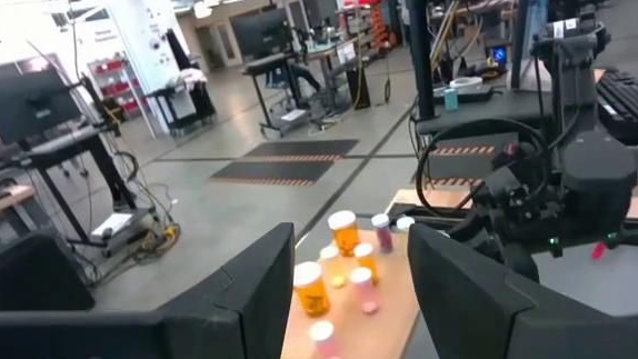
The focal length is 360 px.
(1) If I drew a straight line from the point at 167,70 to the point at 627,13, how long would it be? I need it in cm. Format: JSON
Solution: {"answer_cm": 614.3}
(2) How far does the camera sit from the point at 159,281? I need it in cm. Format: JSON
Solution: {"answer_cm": 246.5}
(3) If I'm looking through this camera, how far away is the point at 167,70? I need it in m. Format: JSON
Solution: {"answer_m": 5.512}
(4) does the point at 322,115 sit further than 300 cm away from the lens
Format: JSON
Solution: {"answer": true}
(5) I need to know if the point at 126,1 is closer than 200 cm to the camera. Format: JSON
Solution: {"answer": false}
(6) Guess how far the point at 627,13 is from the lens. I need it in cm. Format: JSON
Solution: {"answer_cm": 419.6}
